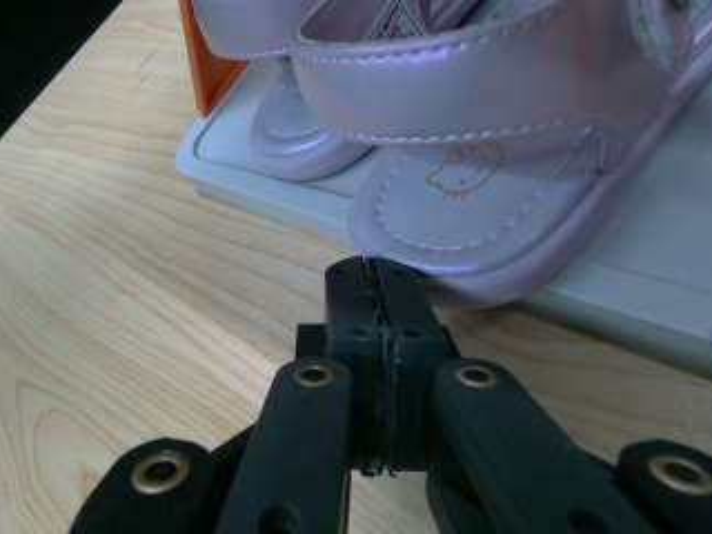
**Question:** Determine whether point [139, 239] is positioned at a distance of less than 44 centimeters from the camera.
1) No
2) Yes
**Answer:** 2

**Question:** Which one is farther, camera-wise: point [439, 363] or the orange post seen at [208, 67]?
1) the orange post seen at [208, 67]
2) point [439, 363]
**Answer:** 1

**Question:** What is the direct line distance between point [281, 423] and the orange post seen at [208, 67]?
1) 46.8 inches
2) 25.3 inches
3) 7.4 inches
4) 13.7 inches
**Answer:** 3

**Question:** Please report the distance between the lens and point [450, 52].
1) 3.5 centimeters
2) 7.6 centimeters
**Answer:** 2

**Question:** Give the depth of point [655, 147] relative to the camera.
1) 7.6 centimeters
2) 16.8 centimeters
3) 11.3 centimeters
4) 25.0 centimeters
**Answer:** 3

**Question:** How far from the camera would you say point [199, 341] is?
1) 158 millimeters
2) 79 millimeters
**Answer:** 1

